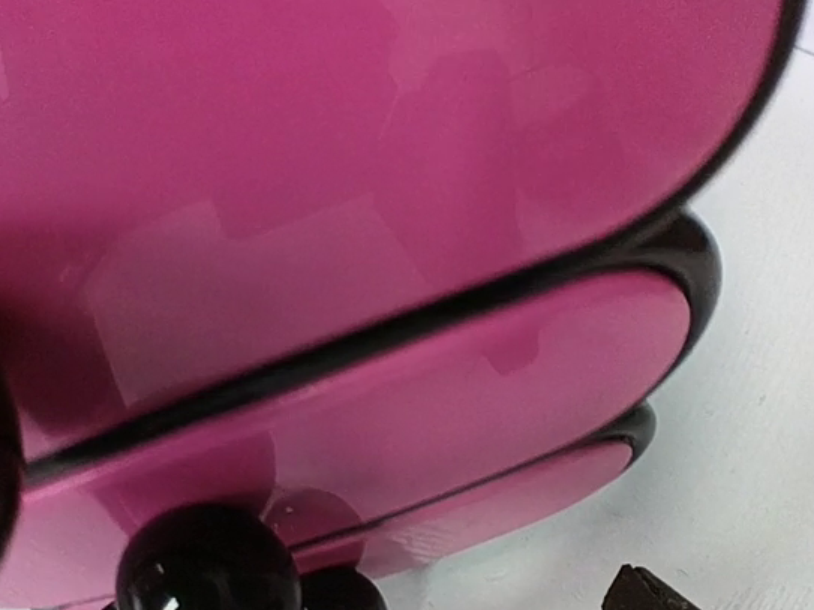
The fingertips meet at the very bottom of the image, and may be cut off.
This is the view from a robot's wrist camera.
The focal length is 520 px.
- sideways + vertical offset from gripper axis to the black knob
- 0.028 m to the left, 0.026 m up.
- what is distance of the black knob to the camera
- Roughly 0.068 m.
